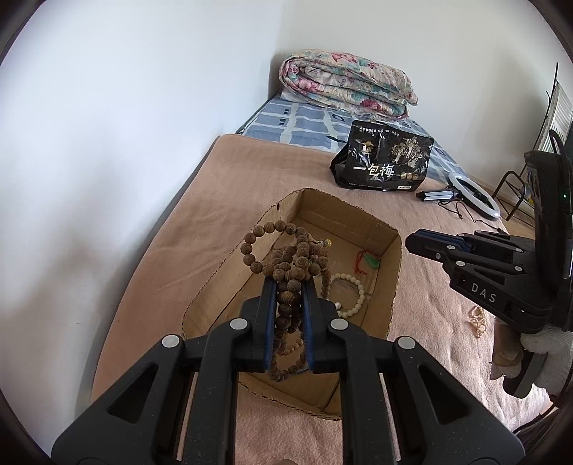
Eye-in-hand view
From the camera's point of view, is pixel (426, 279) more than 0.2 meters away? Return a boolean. True
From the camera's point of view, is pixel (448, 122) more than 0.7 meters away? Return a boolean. True
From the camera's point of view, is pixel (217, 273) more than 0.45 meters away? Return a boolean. False
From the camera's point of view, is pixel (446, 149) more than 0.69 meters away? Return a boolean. True
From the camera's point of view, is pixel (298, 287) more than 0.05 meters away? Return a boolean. True
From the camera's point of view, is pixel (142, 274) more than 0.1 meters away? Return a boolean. True
